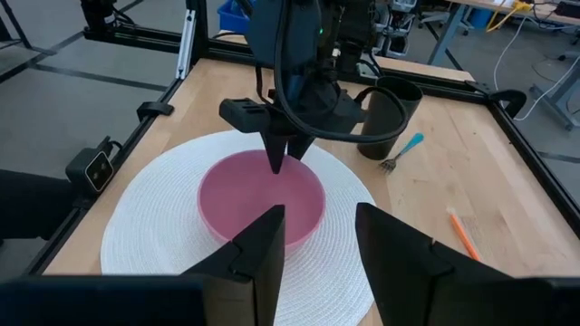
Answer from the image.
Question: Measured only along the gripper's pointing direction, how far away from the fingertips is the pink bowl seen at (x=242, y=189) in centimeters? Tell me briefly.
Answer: About 25.8 cm.

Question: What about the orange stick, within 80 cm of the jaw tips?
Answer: yes

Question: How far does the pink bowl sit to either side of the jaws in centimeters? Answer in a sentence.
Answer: It comes to 7.5 cm left.

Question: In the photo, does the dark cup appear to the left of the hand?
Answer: no

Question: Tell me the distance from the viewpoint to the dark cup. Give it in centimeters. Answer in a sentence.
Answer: The dark cup sits about 45.8 cm away.

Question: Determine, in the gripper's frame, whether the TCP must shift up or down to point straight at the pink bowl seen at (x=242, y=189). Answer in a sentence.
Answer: Move down.

